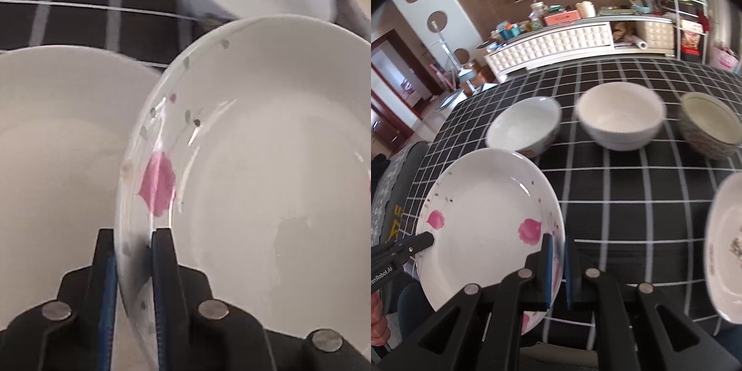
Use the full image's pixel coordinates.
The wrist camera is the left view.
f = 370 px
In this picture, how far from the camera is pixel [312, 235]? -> 16.4cm
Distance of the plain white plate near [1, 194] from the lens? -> 16.7cm
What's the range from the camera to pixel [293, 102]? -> 16.8cm
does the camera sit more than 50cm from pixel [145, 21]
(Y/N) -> N
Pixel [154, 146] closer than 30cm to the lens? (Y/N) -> Y
